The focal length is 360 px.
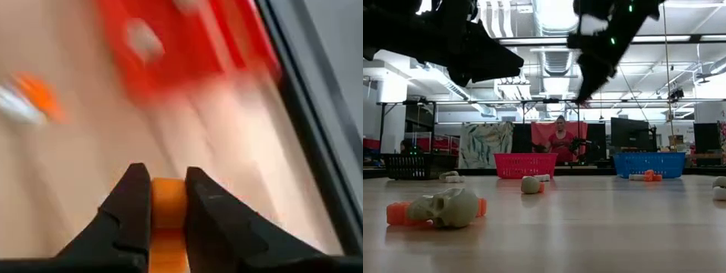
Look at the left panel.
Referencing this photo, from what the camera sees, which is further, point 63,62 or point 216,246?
point 63,62

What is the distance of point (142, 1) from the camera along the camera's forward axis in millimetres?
302

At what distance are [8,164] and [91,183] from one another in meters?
0.058

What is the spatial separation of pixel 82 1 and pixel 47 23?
0.118 ft

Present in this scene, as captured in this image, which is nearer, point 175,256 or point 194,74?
point 175,256

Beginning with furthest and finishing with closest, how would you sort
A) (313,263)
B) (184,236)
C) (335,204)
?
1. (335,204)
2. (184,236)
3. (313,263)

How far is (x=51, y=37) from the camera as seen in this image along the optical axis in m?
0.265

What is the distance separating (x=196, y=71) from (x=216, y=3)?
59 mm

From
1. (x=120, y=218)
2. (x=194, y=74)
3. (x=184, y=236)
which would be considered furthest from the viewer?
(x=194, y=74)

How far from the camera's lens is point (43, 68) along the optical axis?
10.12 inches

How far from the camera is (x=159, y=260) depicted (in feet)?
0.316

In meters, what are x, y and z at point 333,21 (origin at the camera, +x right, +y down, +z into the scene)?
(0.707, -0.539, 1.750)

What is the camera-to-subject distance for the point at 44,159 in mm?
244

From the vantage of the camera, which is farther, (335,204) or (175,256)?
(335,204)

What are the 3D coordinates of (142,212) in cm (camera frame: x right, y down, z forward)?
(-0.8, 1.6, 7.6)

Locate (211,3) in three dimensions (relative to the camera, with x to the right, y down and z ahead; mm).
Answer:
(25, -113, 307)

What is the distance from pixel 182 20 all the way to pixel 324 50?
5.006 feet

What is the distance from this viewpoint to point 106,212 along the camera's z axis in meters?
0.075

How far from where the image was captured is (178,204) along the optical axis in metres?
0.095

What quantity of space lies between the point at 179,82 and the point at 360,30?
1.803 meters

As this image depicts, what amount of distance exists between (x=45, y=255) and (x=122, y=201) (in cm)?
18.1

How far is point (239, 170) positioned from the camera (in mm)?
311

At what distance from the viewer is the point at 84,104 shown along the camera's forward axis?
0.265m
